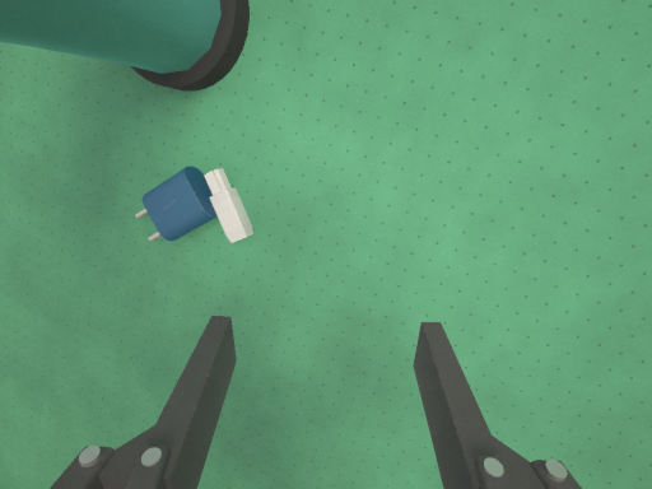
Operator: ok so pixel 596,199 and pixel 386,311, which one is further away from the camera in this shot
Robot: pixel 386,311
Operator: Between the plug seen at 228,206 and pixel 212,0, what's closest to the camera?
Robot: pixel 212,0
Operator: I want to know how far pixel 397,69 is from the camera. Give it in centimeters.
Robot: about 21.1 cm
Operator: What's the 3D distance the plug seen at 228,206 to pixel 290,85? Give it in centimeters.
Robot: about 8.7 cm
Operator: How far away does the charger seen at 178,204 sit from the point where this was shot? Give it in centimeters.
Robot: about 24.8 cm
